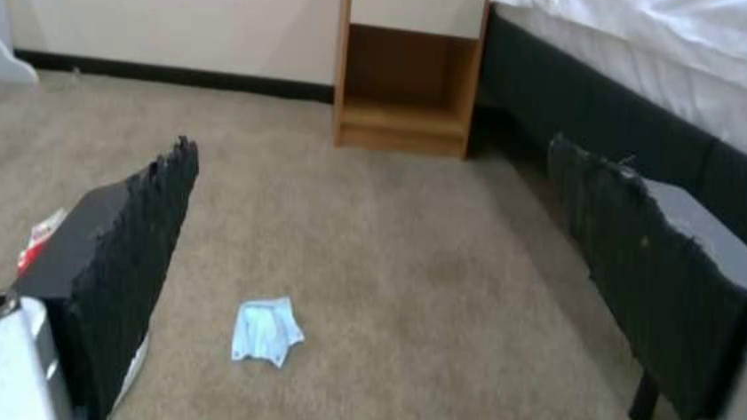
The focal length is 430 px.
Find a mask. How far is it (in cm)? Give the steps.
Location: (267, 332)
Opposite edges: (235, 324), (304, 335)
Size in the image = sqrt((304 - 235)^2 + (335 - 324)^2) = 70 px
True size: about 11.2 cm
Distance from the camera = focal length * true size / size in the image = 430 * 11.2 / 70 = 68.8 cm
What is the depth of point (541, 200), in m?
1.149
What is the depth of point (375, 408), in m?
0.605
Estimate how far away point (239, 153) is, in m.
1.173
